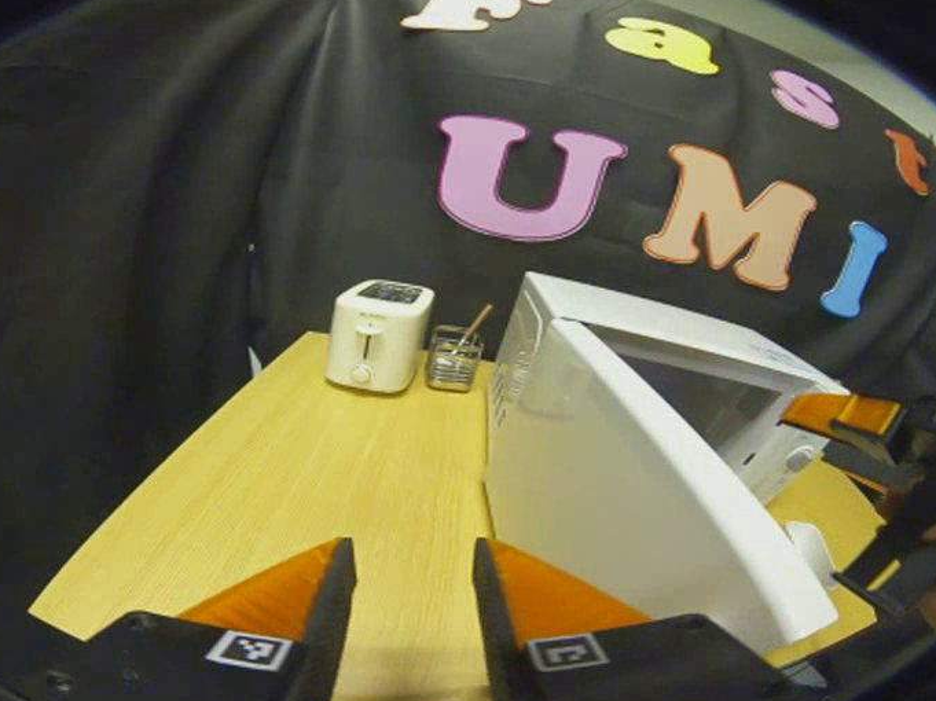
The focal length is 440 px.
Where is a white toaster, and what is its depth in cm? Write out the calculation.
Location: (380, 334)
Opposite edges: (330, 328), (421, 343)
Size in pixels = √((421 - 330)² + (343 - 328)²) = 92 px
Real size ≈ 12.5 cm
Depth = focal length × real size / size in pixels = 440 × 12.5 / 92 = 59.8 cm
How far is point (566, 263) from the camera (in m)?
0.70
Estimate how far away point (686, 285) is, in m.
0.68
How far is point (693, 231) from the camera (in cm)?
62.6
